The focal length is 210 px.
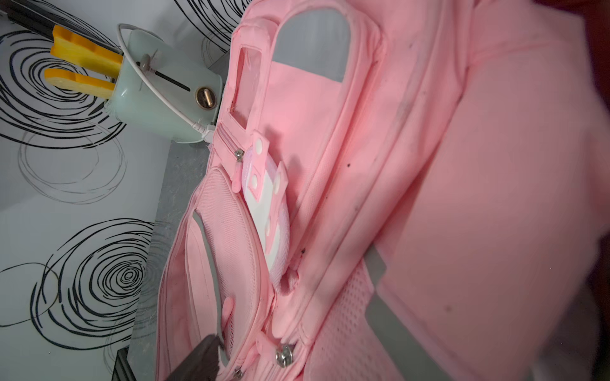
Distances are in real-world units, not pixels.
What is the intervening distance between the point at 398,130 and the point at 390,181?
17mm

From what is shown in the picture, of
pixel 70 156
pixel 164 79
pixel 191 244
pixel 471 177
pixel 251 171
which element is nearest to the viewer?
pixel 471 177

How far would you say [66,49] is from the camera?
0.981ft

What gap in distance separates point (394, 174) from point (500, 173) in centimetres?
2.9

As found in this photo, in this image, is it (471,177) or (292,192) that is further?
(292,192)

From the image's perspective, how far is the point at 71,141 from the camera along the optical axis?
0.49 m

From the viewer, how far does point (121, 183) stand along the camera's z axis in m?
0.54

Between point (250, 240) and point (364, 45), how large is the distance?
0.467 feet

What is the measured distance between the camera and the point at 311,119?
118mm

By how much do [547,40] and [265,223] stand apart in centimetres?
13.7

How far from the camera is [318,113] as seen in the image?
0.11m

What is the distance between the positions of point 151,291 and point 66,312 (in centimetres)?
15.6

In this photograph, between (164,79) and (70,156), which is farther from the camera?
(70,156)

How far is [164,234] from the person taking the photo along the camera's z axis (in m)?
0.53

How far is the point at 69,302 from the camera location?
0.46m

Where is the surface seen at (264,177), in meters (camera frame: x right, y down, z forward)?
(-0.023, -0.009, 0.142)

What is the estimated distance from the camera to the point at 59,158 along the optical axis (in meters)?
0.47

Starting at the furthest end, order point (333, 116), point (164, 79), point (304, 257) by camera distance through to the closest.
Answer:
point (164, 79) → point (304, 257) → point (333, 116)

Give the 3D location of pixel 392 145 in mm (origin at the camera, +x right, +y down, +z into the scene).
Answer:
(33, -16, 77)

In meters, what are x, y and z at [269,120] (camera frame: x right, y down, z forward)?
(-0.022, -0.049, 0.156)

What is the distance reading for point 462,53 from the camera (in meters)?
0.07

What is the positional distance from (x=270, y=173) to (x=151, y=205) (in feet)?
1.95

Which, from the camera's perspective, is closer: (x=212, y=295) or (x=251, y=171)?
(x=251, y=171)
